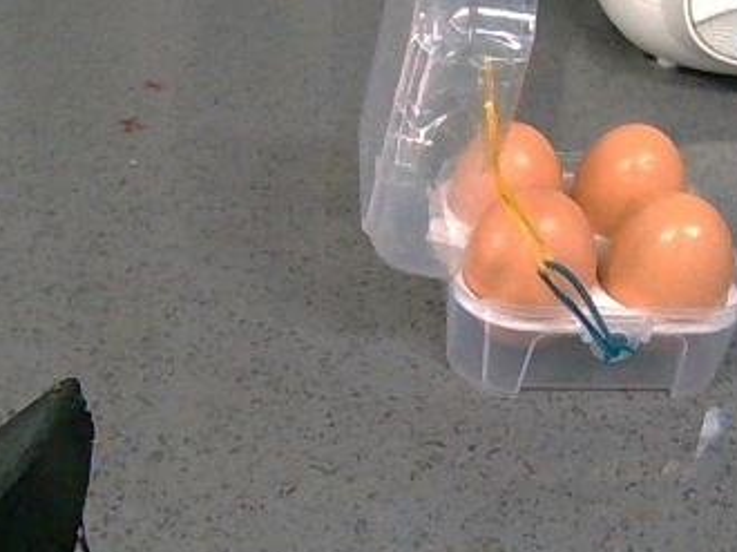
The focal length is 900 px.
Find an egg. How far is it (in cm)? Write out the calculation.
Pixel: (671, 255)
Endpoints: (606, 252), (733, 252)
Span in the image = 733 - 606 = 127 px
True span ≈ 3.9 cm
Distance from the camera = focal length * true span / span in the image = 900 * 3.9 / 127 = 27.6 cm
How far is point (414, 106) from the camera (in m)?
0.247
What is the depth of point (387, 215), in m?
0.269
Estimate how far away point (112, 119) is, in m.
0.453
